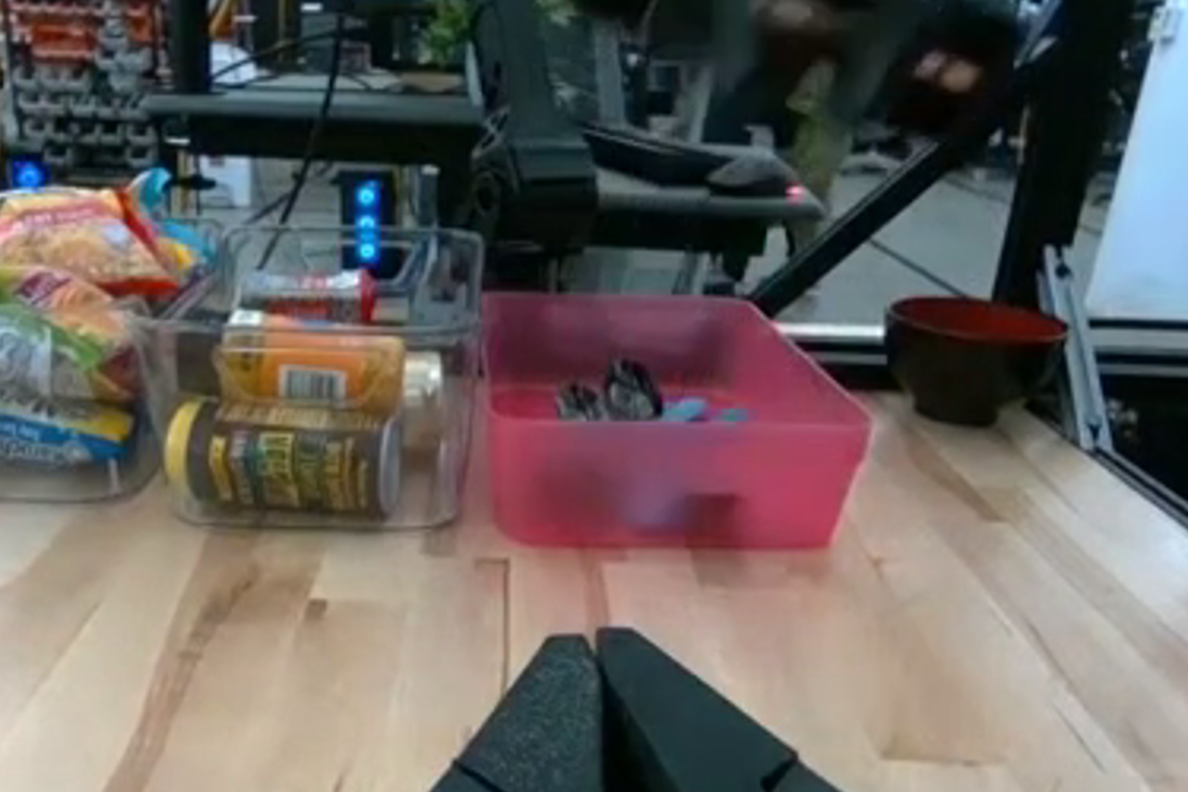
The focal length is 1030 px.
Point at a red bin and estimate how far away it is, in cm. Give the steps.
Location: (673, 486)
Opposite edges: (489, 421), (869, 421)
Span in pixels = 869 − 489 = 380 px
Physical span ≈ 18.6 cm
Distance = focal length × physical span / span in pixels = 1030 × 18.6 / 380 = 50.4 cm
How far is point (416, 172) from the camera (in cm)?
117.7
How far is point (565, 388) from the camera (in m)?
0.670
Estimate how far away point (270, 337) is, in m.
0.495
